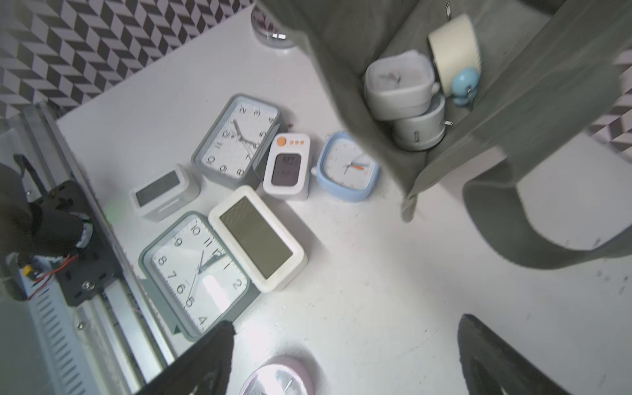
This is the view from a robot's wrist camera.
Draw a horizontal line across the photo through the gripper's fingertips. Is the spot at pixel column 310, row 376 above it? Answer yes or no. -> no
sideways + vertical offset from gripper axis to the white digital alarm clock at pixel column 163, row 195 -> left 24.8 cm and down 5.4 cm
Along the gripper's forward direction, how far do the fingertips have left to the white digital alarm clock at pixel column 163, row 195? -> 24.2 cm
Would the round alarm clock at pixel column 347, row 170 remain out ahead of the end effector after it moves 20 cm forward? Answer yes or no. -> yes
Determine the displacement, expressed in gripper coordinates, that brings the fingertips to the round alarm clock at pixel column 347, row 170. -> right 3.6 cm, down 2.9 cm and forward 27.9 cm
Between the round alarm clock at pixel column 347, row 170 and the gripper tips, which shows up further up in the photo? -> the round alarm clock at pixel column 347, row 170
